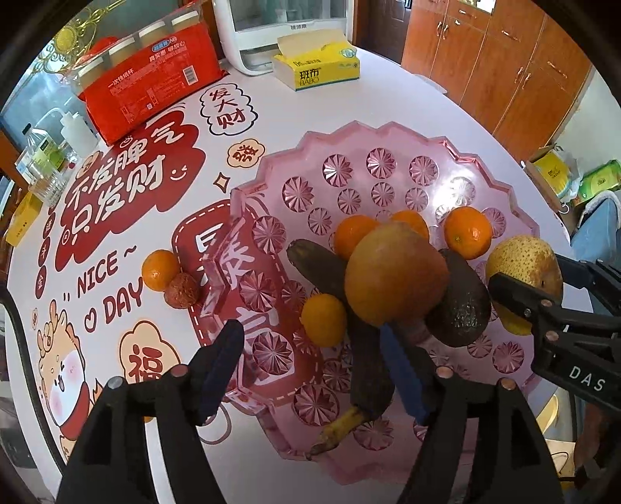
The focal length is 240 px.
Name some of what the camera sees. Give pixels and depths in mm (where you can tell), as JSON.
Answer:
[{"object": "blackened banana", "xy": [369, 368], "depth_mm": 132}, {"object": "white appliance", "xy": [283, 27]}, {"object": "glass", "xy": [51, 170]}, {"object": "reddish apple", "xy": [395, 271], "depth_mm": 118}, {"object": "pink plastic tray", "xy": [388, 135], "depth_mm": 185}, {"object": "small brown fruit", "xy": [182, 291], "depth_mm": 176}]

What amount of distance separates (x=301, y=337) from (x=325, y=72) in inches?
15.76

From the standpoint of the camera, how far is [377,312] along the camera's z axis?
126mm

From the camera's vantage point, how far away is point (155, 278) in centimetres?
17.7

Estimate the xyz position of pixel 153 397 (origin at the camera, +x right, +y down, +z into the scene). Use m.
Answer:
(-0.055, 0.048, 0.061)

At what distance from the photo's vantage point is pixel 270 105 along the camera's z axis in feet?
1.014

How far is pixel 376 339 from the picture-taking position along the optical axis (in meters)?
0.142

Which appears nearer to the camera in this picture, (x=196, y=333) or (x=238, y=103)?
(x=196, y=333)

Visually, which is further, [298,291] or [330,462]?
[298,291]

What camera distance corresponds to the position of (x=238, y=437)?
0.153m

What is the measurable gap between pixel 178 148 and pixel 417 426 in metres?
0.413

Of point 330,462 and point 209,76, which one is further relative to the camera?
point 209,76

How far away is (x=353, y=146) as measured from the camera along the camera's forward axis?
18.8 cm

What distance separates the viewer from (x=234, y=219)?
0.496 ft

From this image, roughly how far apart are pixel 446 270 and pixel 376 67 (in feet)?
1.640

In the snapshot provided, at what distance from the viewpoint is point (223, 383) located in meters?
0.084

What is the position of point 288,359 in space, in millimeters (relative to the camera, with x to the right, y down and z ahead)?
(-13, 61, 144)

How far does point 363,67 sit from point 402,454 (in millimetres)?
594
